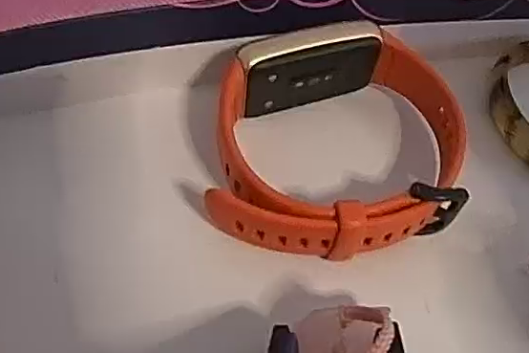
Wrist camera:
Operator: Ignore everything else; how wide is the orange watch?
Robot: 0.064 m.
